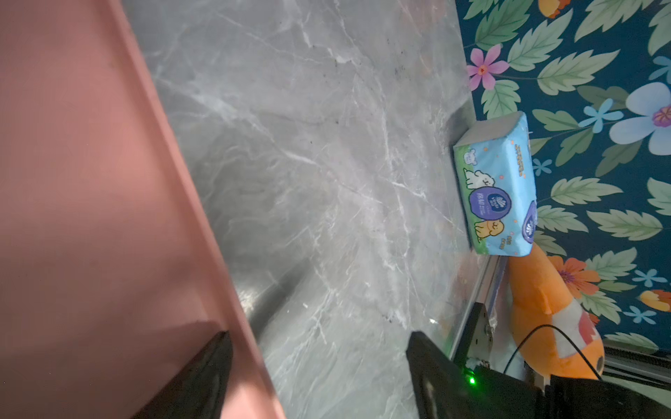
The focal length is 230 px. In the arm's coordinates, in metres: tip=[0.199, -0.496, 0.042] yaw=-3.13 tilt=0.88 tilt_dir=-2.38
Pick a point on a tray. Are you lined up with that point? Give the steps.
Tray: at (91, 182)
Spot straight below the gripper: (279, 325)
Offset right in the image ≈ -0.070 m
Offset up in the image ≈ 0.058 m
Image right, in the arm's axes = (cos(yaw), sin(yaw)) = (cos(-3.13), sin(-3.13)) = (-1.000, -0.012)
Image up, in the arm's axes = (-sin(yaw), cos(yaw)) = (0.012, -1.000)
Move = offset right × image right + offset up × image up = -0.070 × (-1.000, -0.012) + 0.058 × (0.012, -1.000) = (0.071, -0.057) m
New position = tip + move = (0.199, -0.496) + (0.071, -0.057) = (0.270, -0.553) m
Length of the move = √(0.071² + (-0.057)²) = 0.091 m
Lined up (within 0.02 m)? 0.091 ≥ 0.02, so no
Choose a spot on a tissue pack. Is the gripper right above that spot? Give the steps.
Tissue pack: at (495, 189)
Spot straight below the gripper: (279, 325)
Offset right in the image ≈ 0.244 m
Offset up in the image ≈ 0.087 m
Image right, in the arm's axes = (cos(yaw), sin(yaw)) = (cos(-3.13), sin(-3.13)) = (-1.000, -0.012)
Image up, in the arm's axes = (-sin(yaw), cos(yaw)) = (0.012, -1.000)
Move = offset right × image right + offset up × image up = 0.244 × (-1.000, -0.012) + 0.087 × (0.012, -1.000) = (-0.243, -0.090) m
New position = tip + move = (0.199, -0.496) + (-0.243, -0.090) = (-0.044, -0.586) m
Length of the move = √((-0.243)² + (-0.090)²) = 0.259 m
Lined up (within 0.02 m)? 0.259 ≥ 0.02, so no
